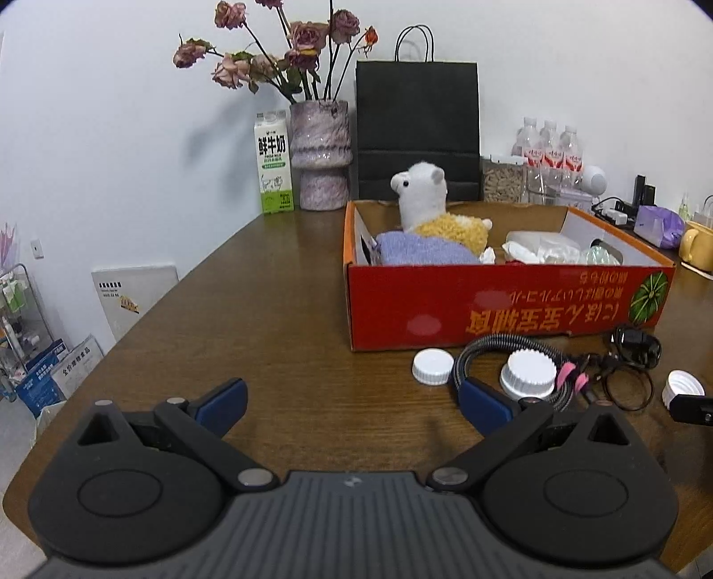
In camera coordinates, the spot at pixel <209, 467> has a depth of 63 mm.
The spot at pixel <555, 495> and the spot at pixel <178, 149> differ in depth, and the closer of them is the spot at pixel <555, 495>.
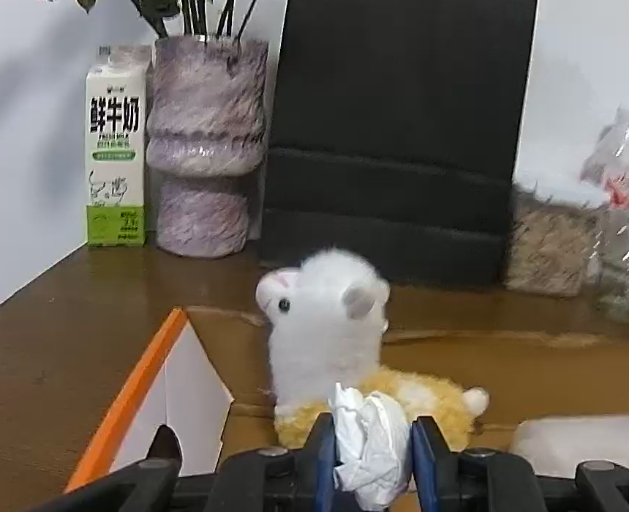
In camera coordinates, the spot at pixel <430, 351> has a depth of 317 mm.
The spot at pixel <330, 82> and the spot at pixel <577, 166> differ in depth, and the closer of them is the spot at pixel <330, 82>.
